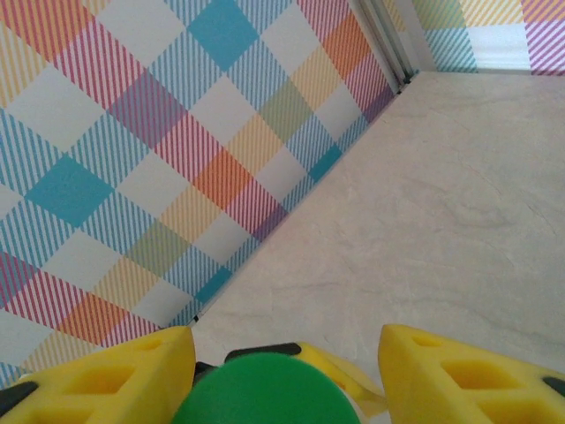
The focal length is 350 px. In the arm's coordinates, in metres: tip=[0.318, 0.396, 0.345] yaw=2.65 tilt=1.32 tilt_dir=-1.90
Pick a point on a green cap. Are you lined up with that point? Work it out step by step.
Green cap: at (259, 388)
Where the gripper would land if lowered straight down: (365, 400)
Gap right in the picture ≈ 0.003 m
Gap up in the picture ≈ -0.016 m (measured parallel to the ground, though from here the point appears above the landing spot)
Picture right, in the arm's axes = (cos(yaw), sin(yaw)) = (cos(2.65), sin(2.65)) = (-0.882, 0.472)
Picture up, in the arm's axes = (-sin(yaw), cos(yaw)) = (-0.472, -0.882)
Move = gap right × picture right + gap up × picture up = 0.003 × (-0.882, 0.472) + (-0.016) × (-0.472, -0.882) = (0.005, 0.016) m
Target = tip + move = (0.318, 0.396) + (0.005, 0.016) = (0.323, 0.412) m
Distance to move = √(0.005² + 0.016²) = 0.017 m
Lined up (within 0.02 m)? 0.017 < 0.02, so yes
